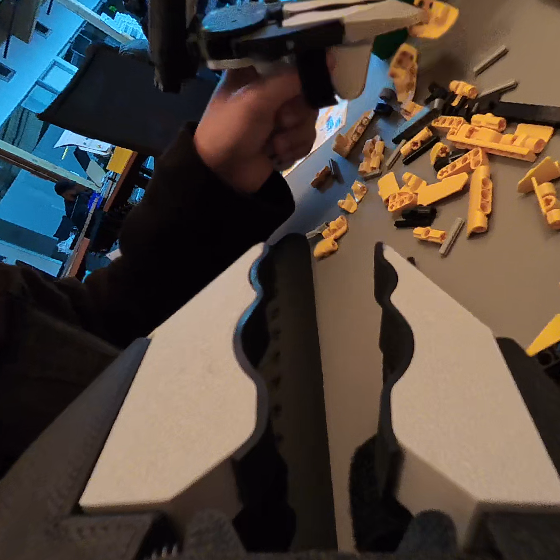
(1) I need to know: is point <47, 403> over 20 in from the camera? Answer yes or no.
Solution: No
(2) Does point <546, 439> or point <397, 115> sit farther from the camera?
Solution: Point <397, 115>
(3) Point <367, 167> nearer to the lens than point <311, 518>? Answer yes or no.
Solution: No
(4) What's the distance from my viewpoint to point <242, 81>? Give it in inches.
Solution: Roughly 13.1 in
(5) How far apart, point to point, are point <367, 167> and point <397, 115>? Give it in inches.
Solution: Roughly 2.0 in
